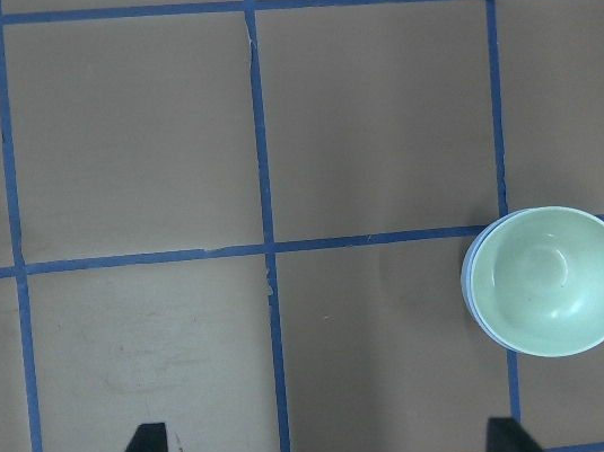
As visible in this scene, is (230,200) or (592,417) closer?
(230,200)

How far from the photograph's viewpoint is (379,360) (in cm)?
54.2

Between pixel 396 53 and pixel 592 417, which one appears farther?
pixel 592 417

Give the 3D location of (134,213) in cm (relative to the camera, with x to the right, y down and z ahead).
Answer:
(-16.1, -1.2, 50.7)

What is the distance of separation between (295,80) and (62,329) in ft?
1.088

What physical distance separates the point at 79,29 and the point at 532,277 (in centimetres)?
50.3

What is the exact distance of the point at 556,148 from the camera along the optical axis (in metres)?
0.545

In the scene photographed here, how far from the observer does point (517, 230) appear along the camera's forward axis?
0.537m

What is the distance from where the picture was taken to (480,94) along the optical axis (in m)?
0.532

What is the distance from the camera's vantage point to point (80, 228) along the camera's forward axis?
0.503 meters

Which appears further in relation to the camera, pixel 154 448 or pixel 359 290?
pixel 359 290

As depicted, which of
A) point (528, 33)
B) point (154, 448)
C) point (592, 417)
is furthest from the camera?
point (592, 417)

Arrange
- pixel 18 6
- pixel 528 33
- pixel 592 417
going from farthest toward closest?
1. pixel 592 417
2. pixel 528 33
3. pixel 18 6

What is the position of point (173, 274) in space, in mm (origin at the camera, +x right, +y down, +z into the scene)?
(-126, 48, 515)

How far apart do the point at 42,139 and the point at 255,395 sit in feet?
1.062

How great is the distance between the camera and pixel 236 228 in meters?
0.518

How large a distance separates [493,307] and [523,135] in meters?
0.175

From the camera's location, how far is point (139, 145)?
503 millimetres

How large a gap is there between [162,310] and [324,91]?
0.875 feet

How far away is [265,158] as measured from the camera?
51.6 centimetres

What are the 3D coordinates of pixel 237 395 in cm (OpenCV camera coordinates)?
(-6.5, 17.1, 52.9)

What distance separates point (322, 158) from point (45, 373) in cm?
34.4

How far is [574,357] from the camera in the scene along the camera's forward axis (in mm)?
567
